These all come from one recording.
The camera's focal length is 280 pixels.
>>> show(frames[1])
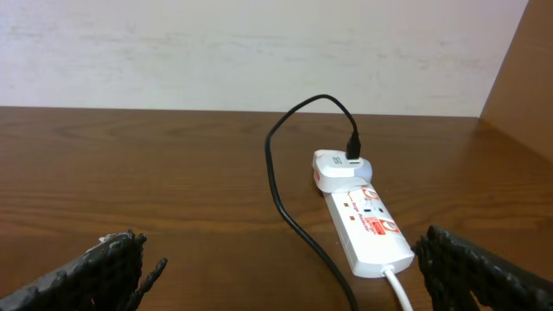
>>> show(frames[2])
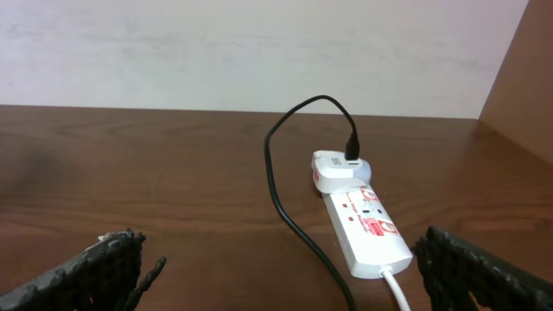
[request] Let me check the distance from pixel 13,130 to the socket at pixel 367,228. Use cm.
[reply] About 60.2 centimetres.
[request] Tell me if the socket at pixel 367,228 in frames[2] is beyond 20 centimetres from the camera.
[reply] Yes.
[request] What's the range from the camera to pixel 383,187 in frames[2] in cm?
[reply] About 41.4 centimetres.
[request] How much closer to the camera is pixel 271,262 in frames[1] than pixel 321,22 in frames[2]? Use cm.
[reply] 25.1 centimetres.
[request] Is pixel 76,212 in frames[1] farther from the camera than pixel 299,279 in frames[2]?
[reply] Yes.
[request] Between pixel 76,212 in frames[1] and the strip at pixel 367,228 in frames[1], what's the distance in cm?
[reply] About 33.8 centimetres.
